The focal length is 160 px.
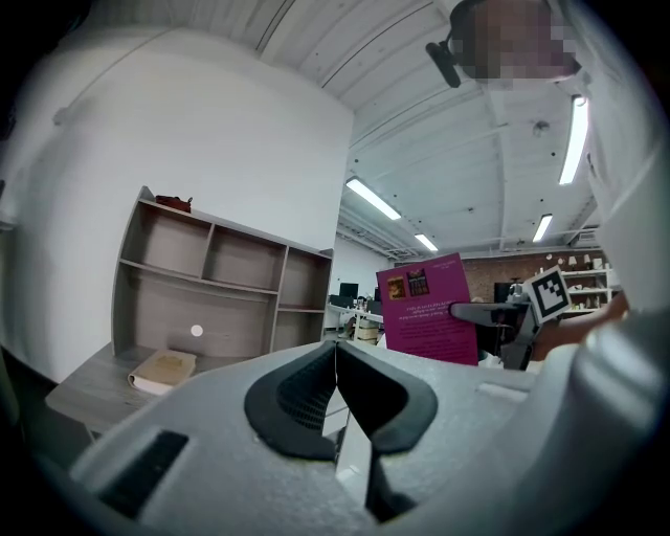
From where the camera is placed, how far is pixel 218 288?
23.01 inches

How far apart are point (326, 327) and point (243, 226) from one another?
13.290 ft

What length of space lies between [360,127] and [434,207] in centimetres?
212.1

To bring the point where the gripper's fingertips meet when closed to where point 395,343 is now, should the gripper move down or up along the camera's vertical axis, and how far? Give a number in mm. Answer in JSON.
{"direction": "down", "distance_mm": 95}

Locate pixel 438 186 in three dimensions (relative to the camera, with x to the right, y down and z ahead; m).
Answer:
(1.676, -1.280, 2.158)

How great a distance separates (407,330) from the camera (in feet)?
0.861

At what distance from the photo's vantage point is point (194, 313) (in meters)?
0.514

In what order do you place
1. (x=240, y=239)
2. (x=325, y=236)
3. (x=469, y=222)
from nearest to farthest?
1. (x=240, y=239)
2. (x=325, y=236)
3. (x=469, y=222)

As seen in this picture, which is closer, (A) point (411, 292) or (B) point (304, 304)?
(A) point (411, 292)

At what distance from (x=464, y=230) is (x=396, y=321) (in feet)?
14.176

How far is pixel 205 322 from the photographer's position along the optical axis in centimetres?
54.0

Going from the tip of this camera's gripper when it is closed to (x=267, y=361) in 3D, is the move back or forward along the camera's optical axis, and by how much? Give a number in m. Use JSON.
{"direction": "back", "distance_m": 0.033}

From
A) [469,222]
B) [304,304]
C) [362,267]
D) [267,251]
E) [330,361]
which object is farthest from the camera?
[362,267]

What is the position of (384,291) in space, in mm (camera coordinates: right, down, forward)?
(98, 52, 302)

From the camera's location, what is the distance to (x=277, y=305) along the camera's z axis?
2.070ft

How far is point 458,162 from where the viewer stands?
1599 millimetres

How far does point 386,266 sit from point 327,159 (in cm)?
549.8

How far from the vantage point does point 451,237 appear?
12.025 feet

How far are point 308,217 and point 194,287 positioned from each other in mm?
678

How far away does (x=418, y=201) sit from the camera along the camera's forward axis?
2.652 metres

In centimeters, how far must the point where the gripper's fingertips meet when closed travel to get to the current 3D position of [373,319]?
302.1

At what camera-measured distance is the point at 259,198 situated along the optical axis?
0.716 metres

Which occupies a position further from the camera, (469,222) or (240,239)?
(469,222)

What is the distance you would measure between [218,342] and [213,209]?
0.591m

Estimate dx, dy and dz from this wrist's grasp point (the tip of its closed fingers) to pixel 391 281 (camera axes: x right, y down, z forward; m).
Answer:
(0.101, -0.022, 0.189)

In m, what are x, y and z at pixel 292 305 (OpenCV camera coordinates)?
(-0.220, 0.206, 0.787)
